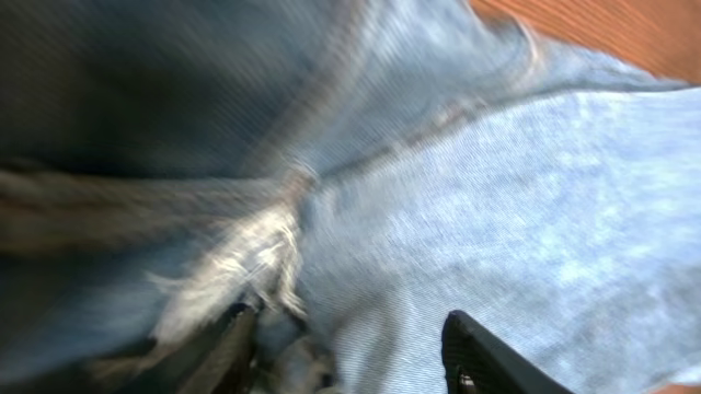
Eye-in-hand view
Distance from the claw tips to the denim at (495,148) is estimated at 13.8 cm.
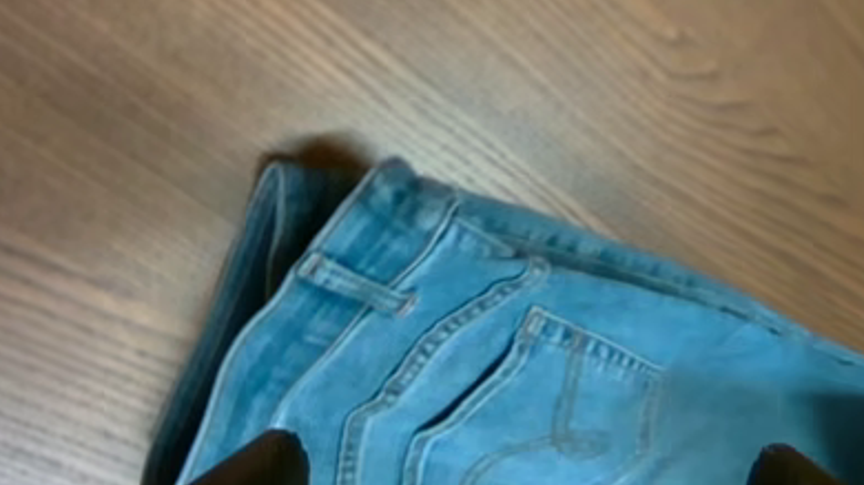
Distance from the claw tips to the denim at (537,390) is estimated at 32.7 cm.
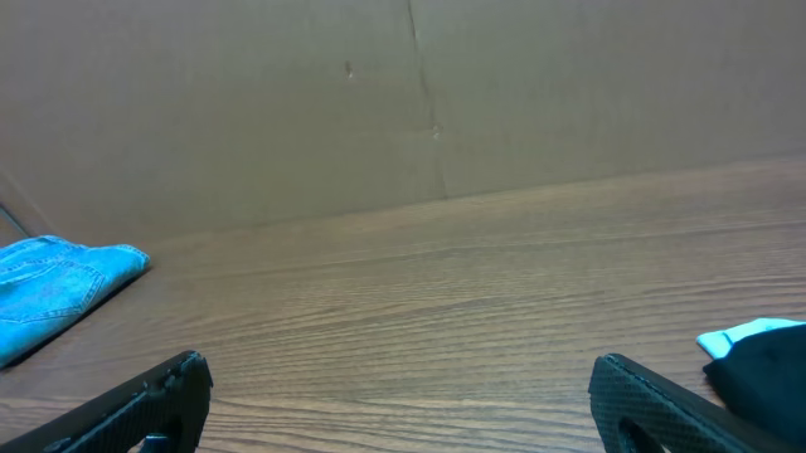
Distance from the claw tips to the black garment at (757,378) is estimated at 25.9 cm.
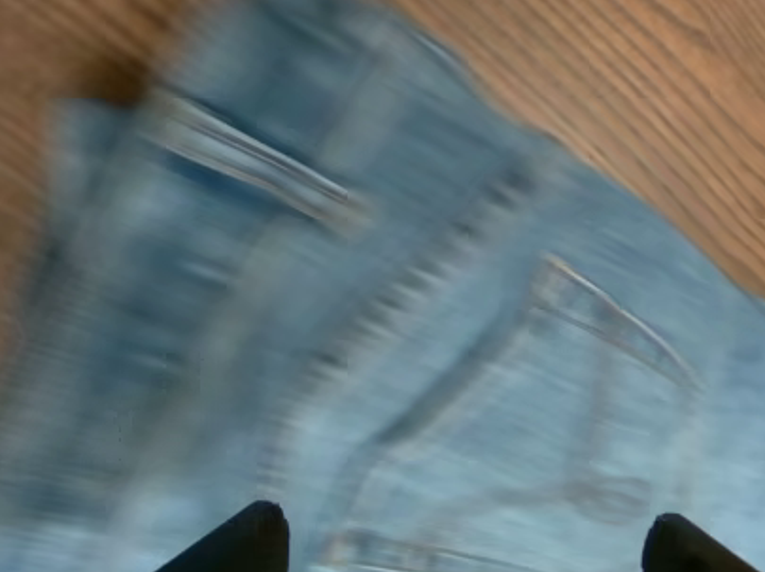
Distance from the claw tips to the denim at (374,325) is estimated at 15.7 cm.
